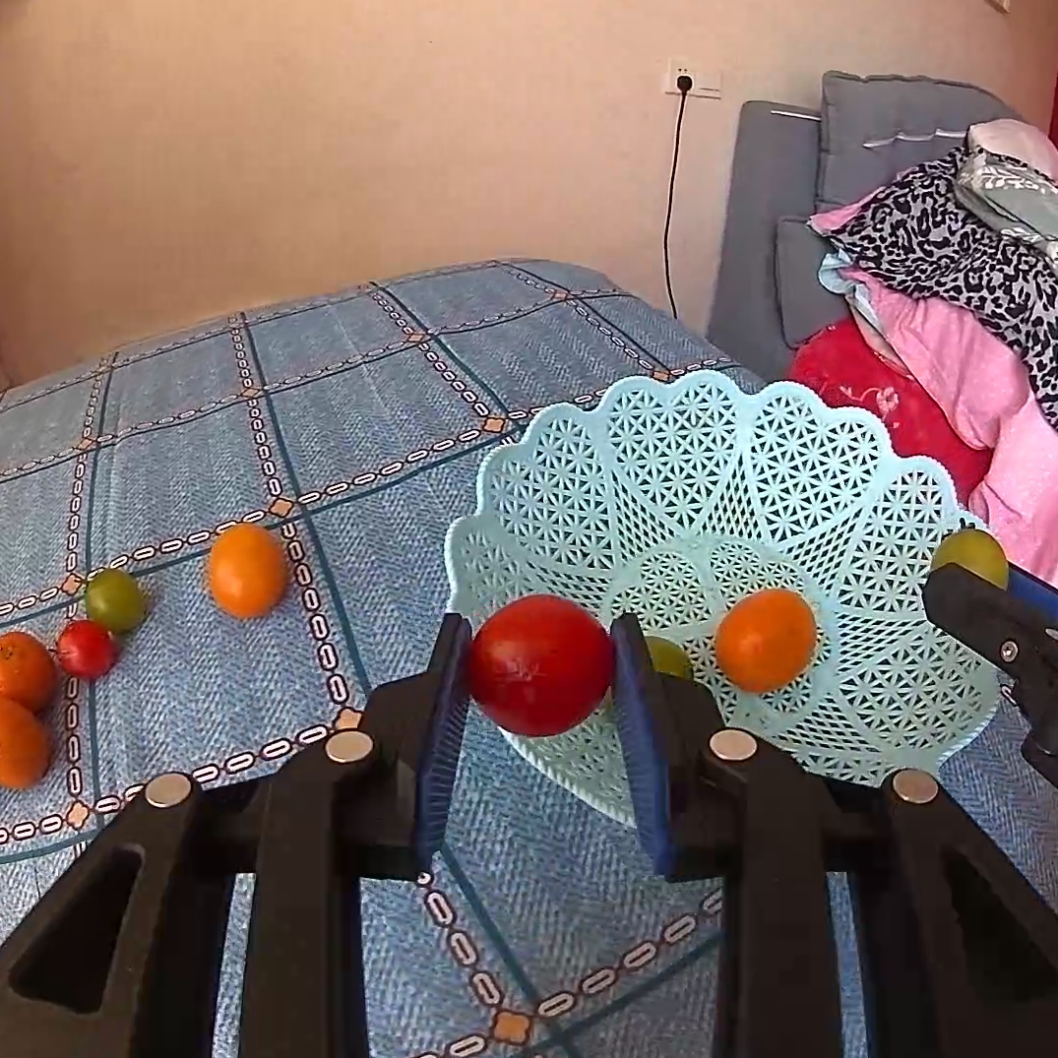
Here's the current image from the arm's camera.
> Find the blue checked bed and give the pixel.
[169, 448]
